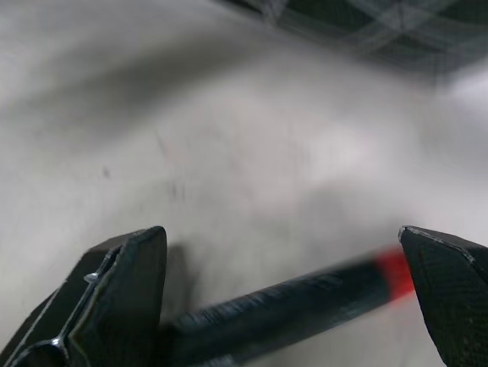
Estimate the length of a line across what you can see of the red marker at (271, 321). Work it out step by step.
Actual size ≈ 1.7 cm
Edge pixels: (259, 290), (281, 347)
Apparent size = √((281 - 259)² + (347 - 290)²) = 61 px
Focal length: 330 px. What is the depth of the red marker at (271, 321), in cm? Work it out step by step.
Distance = focal length · actual size / apparent size = 330 · 1.7 / 61 = 9.2 cm
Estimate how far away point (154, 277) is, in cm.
8.6
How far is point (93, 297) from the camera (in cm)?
6.0
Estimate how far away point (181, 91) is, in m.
0.138
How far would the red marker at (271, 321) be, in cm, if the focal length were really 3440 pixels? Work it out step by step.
Distance = focal length · actual size / apparent size = 3440 · 1.7 / 61 = 95.9 cm
